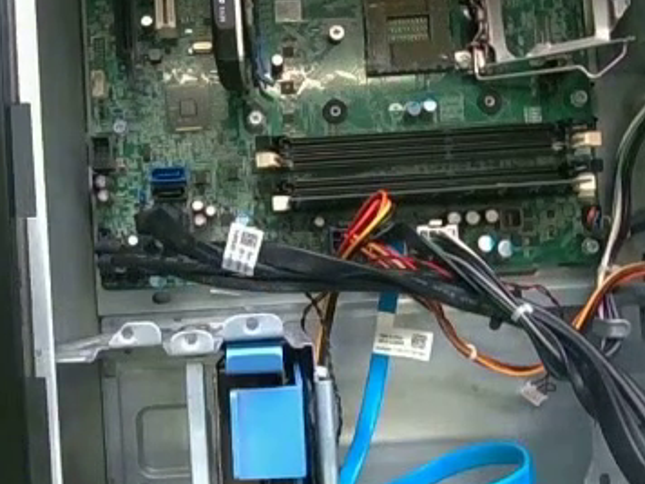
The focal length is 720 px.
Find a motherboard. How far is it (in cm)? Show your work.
Location: (296, 51)
Edges: (87, 48), (555, 48)
Apparent span = 555 - 87 = 468 px
Real span ≈ 22.2 cm
Depth = focal length · real span / apparent span = 720 · 22.2 / 468 = 34.2 cm
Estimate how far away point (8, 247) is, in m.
0.193
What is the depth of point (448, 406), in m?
0.361
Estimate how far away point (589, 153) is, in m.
0.339
